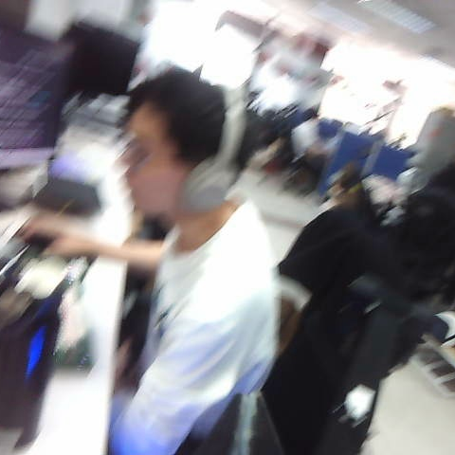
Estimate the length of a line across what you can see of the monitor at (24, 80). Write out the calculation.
True span ≈ 38.3 cm
Edge pixels: (24, 32), (24, 165)
Apparent span = 165 - 32 = 133 px
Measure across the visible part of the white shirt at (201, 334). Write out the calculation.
True span ≈ 28.0 cm
Edge pixels: (150, 319), (273, 355)
Apparent span = sqrt((273 - 150)^2 + (355 - 319)^2) = 128 px
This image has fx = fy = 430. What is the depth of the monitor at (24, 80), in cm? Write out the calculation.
Depth = focal length * true span / apparent span = 430 * 38.3 / 133 = 123.8 cm
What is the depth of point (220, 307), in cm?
75.5
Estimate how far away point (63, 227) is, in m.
1.130
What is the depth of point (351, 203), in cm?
438.0
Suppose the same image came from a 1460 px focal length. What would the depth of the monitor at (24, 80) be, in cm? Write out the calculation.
Depth = focal length * true span / apparent span = 1460 * 38.3 / 133 = 420.4 cm
